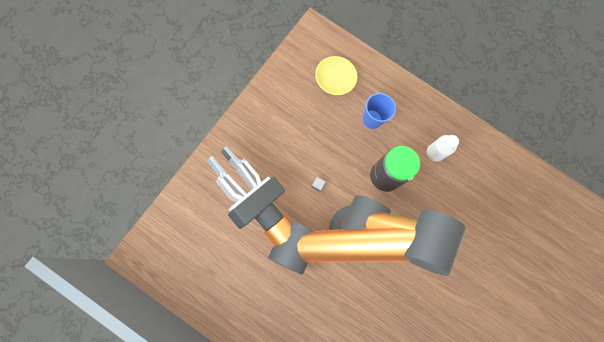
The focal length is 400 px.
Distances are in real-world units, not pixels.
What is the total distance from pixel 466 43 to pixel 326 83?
59.19 inches

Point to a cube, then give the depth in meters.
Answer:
(318,184), 1.027 meters

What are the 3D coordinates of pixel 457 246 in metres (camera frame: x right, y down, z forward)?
(0.290, 0.142, 0.745)

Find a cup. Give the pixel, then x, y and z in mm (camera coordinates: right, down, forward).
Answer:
[378,110], at (212, -167, 1105)

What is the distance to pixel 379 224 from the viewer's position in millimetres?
826

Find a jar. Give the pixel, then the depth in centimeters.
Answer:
[394, 169], 92.7 centimeters

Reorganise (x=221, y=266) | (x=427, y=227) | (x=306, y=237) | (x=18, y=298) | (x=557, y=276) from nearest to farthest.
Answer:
1. (x=427, y=227)
2. (x=306, y=237)
3. (x=221, y=266)
4. (x=557, y=276)
5. (x=18, y=298)

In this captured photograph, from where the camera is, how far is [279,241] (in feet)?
2.909

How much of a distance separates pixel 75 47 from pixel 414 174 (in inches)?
75.63

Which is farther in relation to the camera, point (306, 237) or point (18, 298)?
point (18, 298)

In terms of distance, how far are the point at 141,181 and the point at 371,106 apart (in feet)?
4.216

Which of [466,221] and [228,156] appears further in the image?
[466,221]

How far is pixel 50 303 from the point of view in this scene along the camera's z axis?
5.752ft

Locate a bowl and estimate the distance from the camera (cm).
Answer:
(336, 75), 113.1 cm

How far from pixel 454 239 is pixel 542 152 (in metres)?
1.739

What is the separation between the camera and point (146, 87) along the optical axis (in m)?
2.027

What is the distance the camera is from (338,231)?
0.852 metres

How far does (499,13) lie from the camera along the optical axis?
2324mm

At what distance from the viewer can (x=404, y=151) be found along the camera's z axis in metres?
0.940

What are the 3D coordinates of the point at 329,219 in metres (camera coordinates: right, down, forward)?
(0.071, 0.125, 1.036)

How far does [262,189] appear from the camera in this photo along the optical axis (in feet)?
2.963
